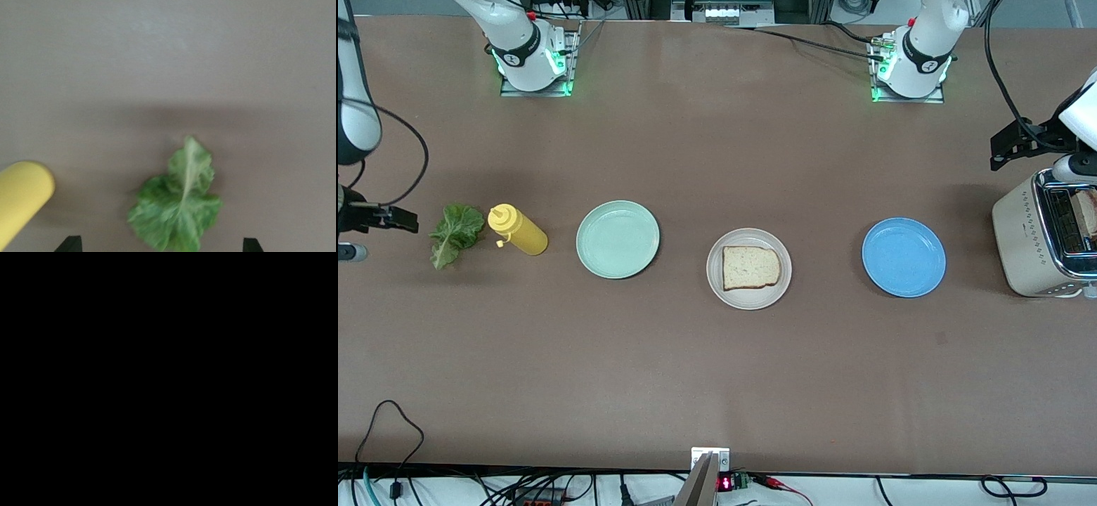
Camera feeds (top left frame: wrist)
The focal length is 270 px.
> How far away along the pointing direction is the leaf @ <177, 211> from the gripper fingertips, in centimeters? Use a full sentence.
The along-axis distance from the fingertips to the leaf @ <177, 211> works out to 19.3 cm.
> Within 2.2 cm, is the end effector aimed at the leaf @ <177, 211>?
no
